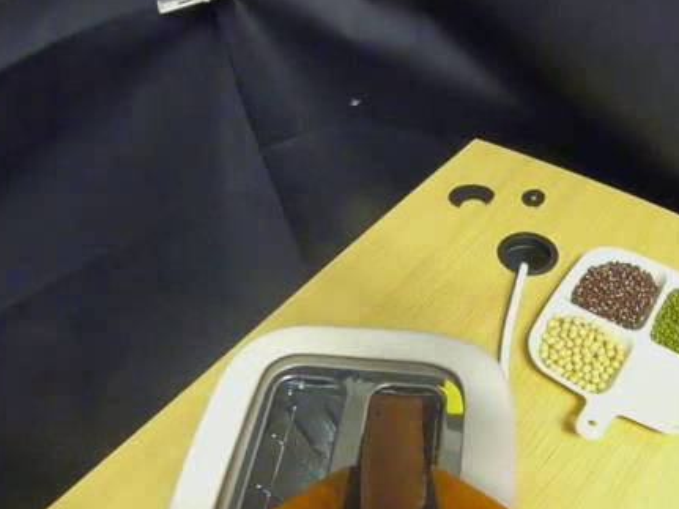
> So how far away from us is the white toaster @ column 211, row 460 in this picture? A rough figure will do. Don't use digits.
eighteen centimetres
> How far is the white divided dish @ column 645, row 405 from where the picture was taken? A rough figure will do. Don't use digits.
thirty centimetres
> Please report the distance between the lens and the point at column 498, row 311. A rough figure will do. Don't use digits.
forty-one centimetres
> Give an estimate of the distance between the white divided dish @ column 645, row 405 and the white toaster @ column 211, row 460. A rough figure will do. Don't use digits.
twenty-nine centimetres
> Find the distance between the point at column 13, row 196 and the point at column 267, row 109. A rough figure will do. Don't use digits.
forty-two centimetres
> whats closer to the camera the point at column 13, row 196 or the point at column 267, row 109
the point at column 13, row 196
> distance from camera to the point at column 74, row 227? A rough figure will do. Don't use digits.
sixty-nine centimetres
